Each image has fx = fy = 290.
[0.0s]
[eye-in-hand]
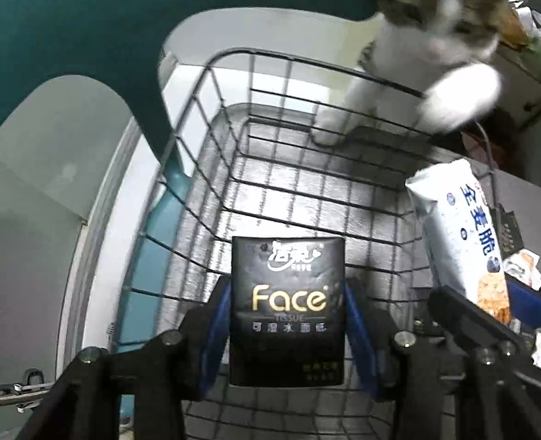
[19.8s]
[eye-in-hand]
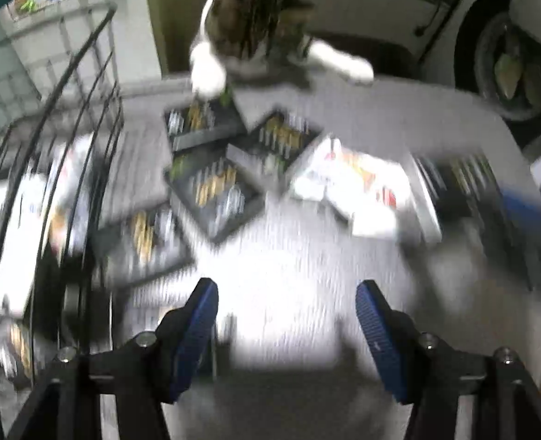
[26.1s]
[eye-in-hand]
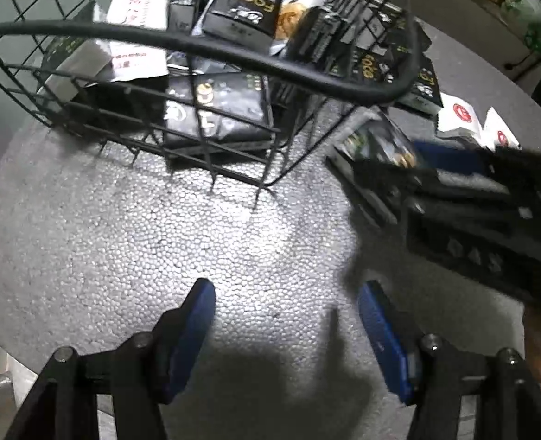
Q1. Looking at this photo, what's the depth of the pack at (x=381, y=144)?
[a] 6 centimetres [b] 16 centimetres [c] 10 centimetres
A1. [b]

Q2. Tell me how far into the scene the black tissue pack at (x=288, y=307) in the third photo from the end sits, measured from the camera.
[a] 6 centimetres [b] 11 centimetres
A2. [b]

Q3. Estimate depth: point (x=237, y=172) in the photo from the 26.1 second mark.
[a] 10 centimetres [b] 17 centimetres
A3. [b]

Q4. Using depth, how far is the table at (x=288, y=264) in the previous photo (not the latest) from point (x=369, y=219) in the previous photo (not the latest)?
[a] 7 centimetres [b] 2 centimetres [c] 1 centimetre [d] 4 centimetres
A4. [a]

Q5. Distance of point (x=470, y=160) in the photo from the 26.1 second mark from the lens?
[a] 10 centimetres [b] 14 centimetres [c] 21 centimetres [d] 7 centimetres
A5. [b]

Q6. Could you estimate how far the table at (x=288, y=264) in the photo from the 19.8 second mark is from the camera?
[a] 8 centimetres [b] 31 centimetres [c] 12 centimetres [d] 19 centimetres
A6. [d]

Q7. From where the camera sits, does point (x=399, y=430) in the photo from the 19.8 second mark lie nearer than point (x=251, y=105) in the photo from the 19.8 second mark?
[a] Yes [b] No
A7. [a]

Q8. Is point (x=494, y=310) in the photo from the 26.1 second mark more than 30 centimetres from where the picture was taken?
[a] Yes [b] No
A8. [b]

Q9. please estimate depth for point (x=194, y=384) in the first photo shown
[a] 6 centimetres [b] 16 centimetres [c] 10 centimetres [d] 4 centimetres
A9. [a]

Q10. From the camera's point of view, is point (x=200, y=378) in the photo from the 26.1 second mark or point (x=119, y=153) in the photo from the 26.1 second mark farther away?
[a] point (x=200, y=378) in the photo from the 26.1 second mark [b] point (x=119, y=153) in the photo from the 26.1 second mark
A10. [b]

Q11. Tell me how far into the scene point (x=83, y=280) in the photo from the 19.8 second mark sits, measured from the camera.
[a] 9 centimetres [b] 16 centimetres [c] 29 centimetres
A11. [b]

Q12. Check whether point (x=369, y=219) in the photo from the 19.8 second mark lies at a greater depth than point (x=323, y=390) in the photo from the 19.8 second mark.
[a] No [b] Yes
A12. [b]

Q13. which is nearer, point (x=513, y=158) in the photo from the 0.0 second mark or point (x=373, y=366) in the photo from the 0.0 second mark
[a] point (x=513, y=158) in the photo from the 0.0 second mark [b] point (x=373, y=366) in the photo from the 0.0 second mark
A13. [b]

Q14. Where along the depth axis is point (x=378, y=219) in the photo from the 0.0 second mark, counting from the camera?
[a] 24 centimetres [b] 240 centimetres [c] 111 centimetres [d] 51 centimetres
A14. [a]

